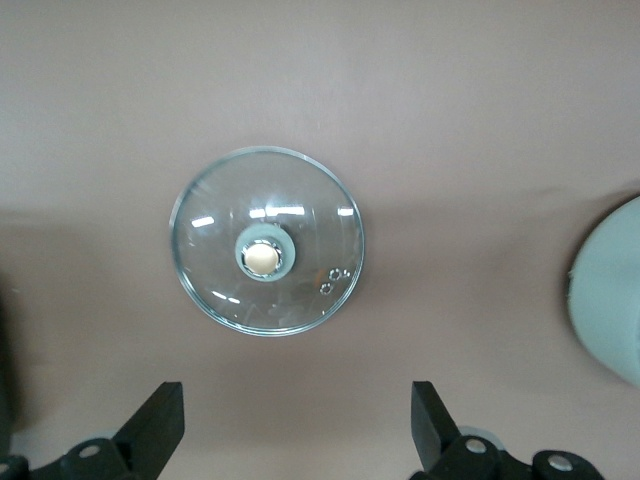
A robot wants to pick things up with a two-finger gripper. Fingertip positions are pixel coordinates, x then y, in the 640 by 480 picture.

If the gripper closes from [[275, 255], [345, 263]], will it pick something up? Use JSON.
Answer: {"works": false, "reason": "finger_hits_object"}

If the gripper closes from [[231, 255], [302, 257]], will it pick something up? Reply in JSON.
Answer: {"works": true}

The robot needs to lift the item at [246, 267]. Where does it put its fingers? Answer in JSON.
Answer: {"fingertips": [[232, 232], [298, 270]]}

